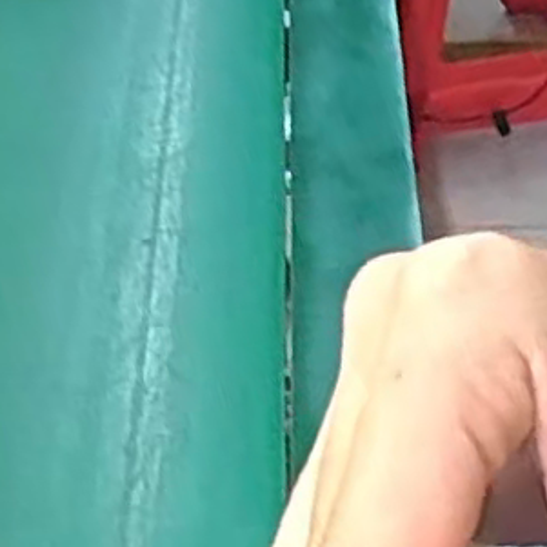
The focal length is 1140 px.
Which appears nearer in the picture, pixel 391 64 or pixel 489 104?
pixel 391 64

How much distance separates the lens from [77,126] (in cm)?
49.4

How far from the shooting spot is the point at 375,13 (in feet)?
1.772

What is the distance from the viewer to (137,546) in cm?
35.4

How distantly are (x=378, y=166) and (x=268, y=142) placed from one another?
0.057 m

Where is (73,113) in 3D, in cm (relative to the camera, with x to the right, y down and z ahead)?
(-8.8, -7.1, 49.9)

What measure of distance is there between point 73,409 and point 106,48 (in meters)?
0.205

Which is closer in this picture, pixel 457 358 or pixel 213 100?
pixel 457 358

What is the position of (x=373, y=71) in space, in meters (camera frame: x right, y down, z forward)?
(0.045, -0.090, 0.517)

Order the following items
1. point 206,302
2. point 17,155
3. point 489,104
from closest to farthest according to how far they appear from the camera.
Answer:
point 206,302 < point 17,155 < point 489,104

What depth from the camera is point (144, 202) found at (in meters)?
0.461

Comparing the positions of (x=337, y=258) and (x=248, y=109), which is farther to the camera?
(x=248, y=109)

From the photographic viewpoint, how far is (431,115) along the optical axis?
1.395 metres

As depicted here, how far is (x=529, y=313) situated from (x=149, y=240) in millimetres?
295

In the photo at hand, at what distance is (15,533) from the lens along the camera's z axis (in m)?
0.356

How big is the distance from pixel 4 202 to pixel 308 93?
0.463 feet

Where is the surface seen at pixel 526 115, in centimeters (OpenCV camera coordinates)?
(30.9, -19.4, 142.8)

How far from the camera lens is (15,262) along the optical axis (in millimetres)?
441

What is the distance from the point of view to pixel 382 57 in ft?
1.722

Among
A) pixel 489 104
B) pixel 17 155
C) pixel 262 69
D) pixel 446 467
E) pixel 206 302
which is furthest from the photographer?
pixel 489 104

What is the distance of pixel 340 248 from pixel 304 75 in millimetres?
104

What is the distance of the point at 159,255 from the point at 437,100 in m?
0.990

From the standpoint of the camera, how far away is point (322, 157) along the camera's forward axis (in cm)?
48.2
